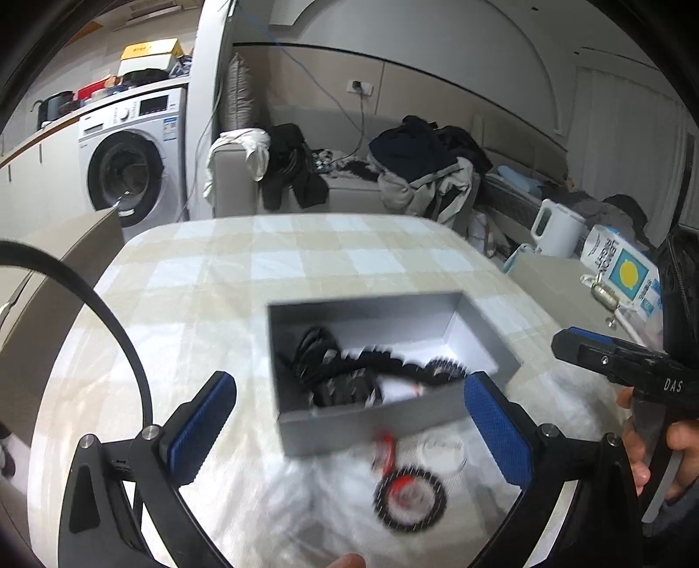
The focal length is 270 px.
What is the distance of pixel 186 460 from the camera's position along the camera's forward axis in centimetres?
6.0

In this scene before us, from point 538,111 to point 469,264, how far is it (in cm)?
285.5

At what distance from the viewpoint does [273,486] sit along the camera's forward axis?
0.455ft

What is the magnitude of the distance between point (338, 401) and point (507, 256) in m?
1.863

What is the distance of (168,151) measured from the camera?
0.848 meters

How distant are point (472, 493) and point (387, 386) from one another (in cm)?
11.6

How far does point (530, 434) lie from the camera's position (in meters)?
0.060

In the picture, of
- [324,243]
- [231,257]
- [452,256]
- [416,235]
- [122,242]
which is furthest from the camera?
[122,242]

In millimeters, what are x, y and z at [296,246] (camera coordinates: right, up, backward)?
(-81, 79, -402)

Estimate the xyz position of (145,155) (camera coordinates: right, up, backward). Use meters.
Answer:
(-0.866, 0.608, -0.772)

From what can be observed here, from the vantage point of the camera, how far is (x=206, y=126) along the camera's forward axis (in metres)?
0.883

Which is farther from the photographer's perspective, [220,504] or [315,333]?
[315,333]

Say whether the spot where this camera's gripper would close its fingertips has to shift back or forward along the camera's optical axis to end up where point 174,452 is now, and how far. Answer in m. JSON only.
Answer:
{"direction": "back", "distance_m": 0.075}

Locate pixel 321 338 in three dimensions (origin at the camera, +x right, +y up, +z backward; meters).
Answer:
(-0.020, -0.029, -0.191)

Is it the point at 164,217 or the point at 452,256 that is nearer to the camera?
the point at 452,256

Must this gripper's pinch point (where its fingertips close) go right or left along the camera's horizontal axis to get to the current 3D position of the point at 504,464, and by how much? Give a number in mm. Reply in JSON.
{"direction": "right", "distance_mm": 51}

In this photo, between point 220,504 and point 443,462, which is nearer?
point 220,504

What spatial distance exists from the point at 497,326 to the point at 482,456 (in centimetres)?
18.6

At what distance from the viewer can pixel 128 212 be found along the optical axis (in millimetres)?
872

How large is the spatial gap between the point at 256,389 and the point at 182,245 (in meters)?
0.299

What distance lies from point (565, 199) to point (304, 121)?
1.939 m

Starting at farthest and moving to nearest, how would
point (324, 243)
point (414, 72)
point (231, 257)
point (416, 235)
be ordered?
point (414, 72)
point (416, 235)
point (324, 243)
point (231, 257)

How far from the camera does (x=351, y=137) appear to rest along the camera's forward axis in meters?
1.372

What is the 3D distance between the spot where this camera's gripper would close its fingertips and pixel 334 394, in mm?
39

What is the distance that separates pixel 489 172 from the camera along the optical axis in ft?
5.987

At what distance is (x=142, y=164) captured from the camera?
83.1cm

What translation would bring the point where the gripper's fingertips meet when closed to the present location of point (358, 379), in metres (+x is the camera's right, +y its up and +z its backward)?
(0.006, -0.018, -0.041)
